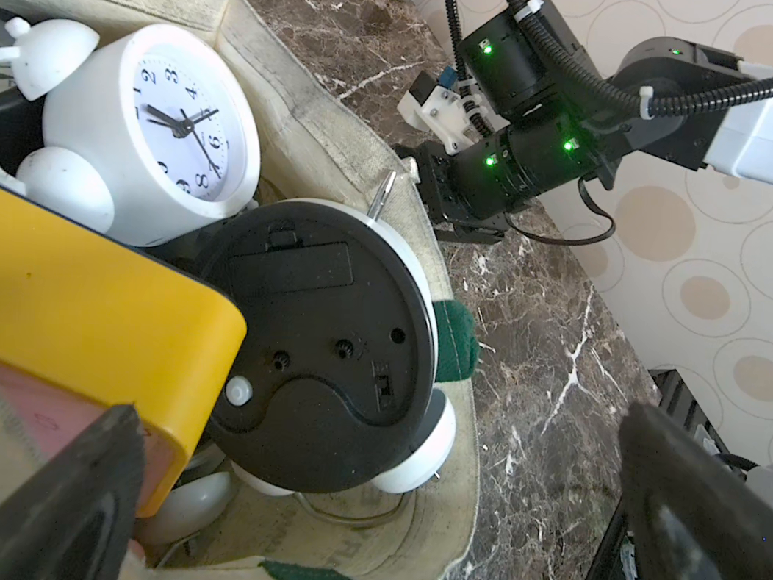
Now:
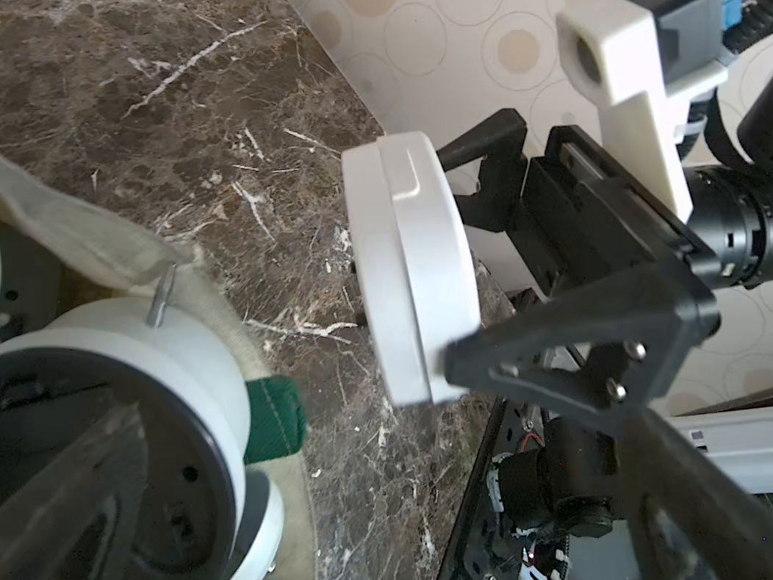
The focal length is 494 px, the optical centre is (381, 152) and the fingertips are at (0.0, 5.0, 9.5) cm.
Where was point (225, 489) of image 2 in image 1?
[428, 353]
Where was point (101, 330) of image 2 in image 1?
[341, 205]
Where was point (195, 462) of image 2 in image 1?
[404, 322]
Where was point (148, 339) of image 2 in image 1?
[372, 222]
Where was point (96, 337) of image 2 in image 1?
[339, 207]
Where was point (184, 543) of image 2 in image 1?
[382, 401]
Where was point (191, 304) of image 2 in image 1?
[396, 218]
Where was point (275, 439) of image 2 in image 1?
[449, 361]
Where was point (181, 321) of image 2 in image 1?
[389, 228]
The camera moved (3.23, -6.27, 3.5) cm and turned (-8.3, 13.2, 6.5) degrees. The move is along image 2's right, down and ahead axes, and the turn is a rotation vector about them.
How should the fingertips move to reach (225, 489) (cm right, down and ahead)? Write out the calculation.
Match in image 1: (428, 353)
Lens distortion: small
Corrected for the turn = (428, 353) rotated by (8.3, -13.2, -6.5) degrees = (332, 274)
Disparity in y = 274 - 489 = -215 px
Pixels from centre = 274 - 152 = 122 px
Depth = (focal length × move down - pixels from centre × move ahead) / disparity = (494 × (-6.27) - 122 × 3.5) / (-215) = (-3097.38 - 427) / (-215) = -3524.38 / (-215) = 16.4 cm
Right of the camera ≈ -5.2 cm
Down from the camera ≈ 10.5 cm
From the fingertips = (right, down, depth) - fingertips = (-5.2, 10.5, 16.4) - (0.0, 5.0, 9.5) = (-5.2, 5.5, 6.9) cm
If I closed now, would that point be between the fingertips? no
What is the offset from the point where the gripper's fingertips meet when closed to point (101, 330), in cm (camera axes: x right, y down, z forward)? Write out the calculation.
Match in image 1: (341, 205)
Lens distortion: small
Corrected for the turn = (341, 205) rotated by (8.3, -13.2, -6.5) degrees = (225, 145)
Disparity in y = 145 - 330 = -185 px
Pixels from centre = 145 - 152 = -7 px
Depth = (focal length × move down - pixels from centre × move ahead) / disparity = (494 × (-6.27) - (-7) × 3.5) / (-185) = (-3097.38 - (-24.5)) / (-185) = -3072.88 / (-185) = 16.6 cm
Right of the camera ≈ -9.4 cm
Down from the camera ≈ 5.6 cm
From the fingertips = (right, down, depth) - fingertips = (-9.4, 5.6, 16.6) - (0.0, 5.0, 9.5) = (-9.4, 0.6, 7.1) cm
If I closed now, would that point be between the fingertips? no
